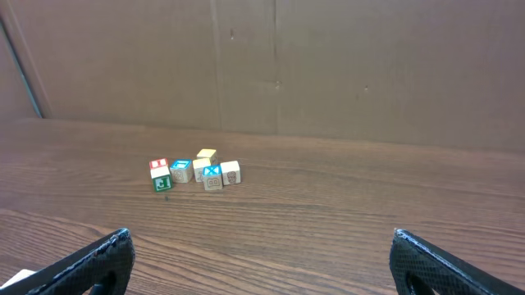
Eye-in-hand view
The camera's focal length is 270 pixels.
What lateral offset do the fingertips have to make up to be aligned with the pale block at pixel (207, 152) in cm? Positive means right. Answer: -10
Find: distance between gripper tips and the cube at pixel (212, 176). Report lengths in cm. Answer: 35
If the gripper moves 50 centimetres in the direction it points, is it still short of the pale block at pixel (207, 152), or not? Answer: No
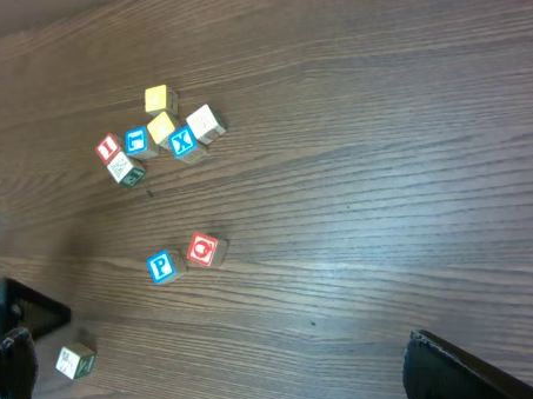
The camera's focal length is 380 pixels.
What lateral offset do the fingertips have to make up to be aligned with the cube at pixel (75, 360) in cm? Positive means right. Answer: -17
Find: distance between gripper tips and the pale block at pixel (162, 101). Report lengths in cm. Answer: 40
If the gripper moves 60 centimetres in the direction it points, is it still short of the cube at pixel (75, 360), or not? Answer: No
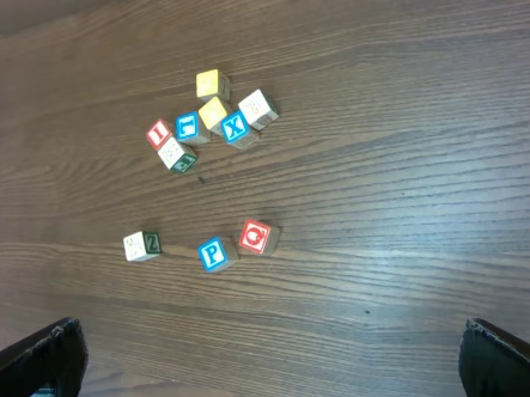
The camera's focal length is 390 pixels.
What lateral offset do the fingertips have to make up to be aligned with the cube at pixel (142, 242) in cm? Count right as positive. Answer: -16
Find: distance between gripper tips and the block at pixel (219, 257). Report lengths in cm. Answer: 34
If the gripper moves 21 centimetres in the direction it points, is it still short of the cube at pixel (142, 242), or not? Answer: Yes
